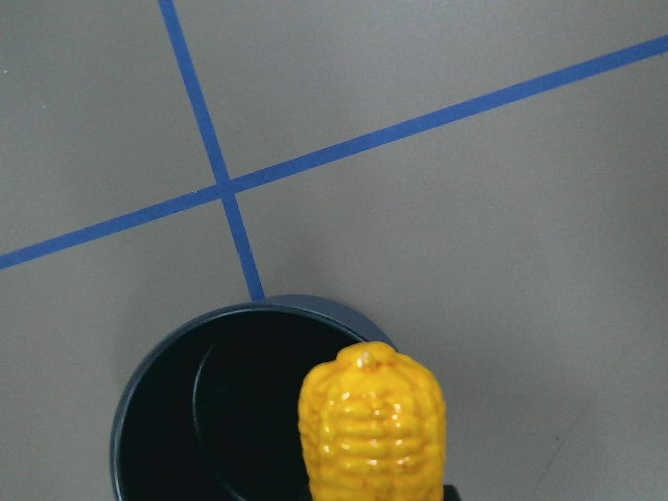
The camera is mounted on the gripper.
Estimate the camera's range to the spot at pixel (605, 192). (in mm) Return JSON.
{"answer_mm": 306}
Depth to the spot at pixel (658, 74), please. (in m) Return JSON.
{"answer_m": 0.299}
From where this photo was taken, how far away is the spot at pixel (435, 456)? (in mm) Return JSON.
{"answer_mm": 135}
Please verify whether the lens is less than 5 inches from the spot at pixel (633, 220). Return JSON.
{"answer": false}
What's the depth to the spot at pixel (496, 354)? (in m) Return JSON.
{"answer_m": 0.317}
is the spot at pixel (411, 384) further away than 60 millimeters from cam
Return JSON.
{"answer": true}
